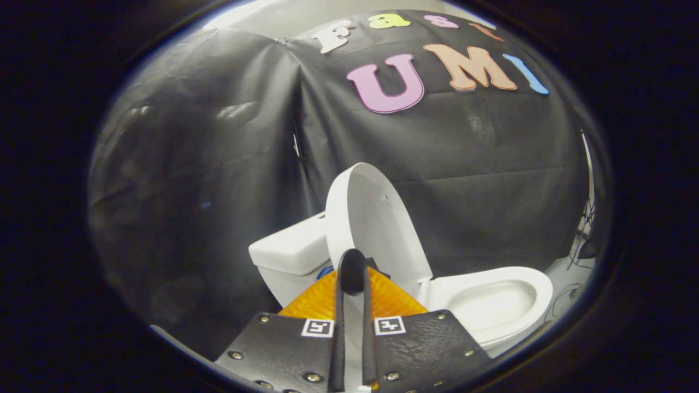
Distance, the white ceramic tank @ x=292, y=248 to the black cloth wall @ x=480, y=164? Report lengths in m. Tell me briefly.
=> Best guess: 0.694 m.
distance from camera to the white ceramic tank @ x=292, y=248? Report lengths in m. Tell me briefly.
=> Roughly 0.187 m.
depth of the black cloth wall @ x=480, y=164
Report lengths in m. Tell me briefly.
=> Roughly 0.544 m.
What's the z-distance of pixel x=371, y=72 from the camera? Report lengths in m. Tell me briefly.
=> Pixel x=371, y=72 sits about 0.601 m away.
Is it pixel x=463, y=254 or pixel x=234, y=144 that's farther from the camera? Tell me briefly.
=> Farther: pixel x=463, y=254
